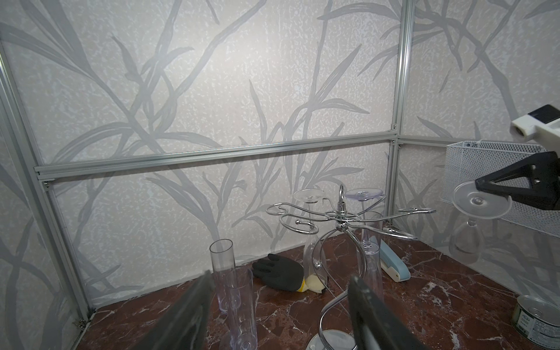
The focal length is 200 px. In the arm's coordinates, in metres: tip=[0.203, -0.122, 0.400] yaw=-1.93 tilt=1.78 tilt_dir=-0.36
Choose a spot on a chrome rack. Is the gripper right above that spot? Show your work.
Chrome rack: at (342, 212)
Going straight down, the gripper lands: below the picture
Gap right in the picture: about 0.101 m
Gap up in the picture: about 0.207 m
Picture right, in the arm's axes = (cos(yaw), sin(yaw)) = (cos(-1.93), sin(-1.93)) = (-0.352, -0.936)
Picture up, in the arm's axes = (-sin(yaw), cos(yaw)) = (0.936, -0.352)
Move = gap right * picture right + gap up * picture up = 0.101 * (-0.352, -0.936) + 0.207 * (0.936, -0.352) = (0.158, -0.167) m
New position = tip + move = (0.203, -0.122) + (0.158, -0.167) = (0.361, -0.289) m
Length of the move = sqrt(0.158^2 + (-0.167)^2) = 0.230 m
Lined up (within 0.02 m)? 0.230 >= 0.02, so no
